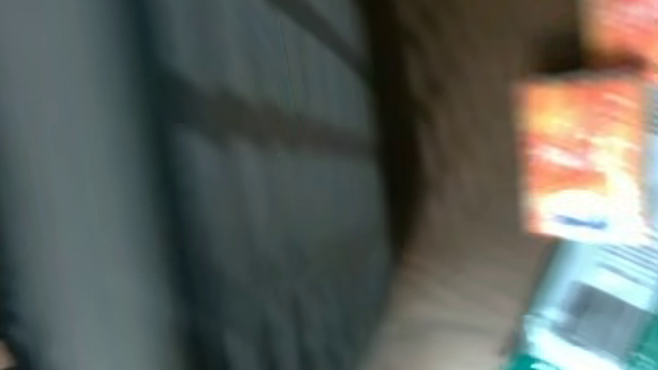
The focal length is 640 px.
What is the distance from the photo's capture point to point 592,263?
0.294 meters

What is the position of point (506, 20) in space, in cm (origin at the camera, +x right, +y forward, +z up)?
(9.0, 31.7, 8.3)

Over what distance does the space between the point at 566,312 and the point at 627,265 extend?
0.121ft

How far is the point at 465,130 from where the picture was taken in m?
0.325

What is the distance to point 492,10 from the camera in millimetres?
319

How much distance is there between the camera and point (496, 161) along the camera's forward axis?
320 millimetres

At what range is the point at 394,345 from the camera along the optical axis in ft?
1.117

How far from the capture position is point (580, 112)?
26.3cm

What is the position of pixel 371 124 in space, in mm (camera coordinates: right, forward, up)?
(23, 338, 32)

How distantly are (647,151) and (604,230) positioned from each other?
4.9 cm

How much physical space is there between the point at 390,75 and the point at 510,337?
0.151 meters

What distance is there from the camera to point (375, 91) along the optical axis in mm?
340

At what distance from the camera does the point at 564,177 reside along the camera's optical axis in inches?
10.71

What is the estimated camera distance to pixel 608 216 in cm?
26.6

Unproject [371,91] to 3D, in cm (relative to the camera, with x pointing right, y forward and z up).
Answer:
(2.3, 34.1, 4.9)

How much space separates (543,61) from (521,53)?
0.038 ft
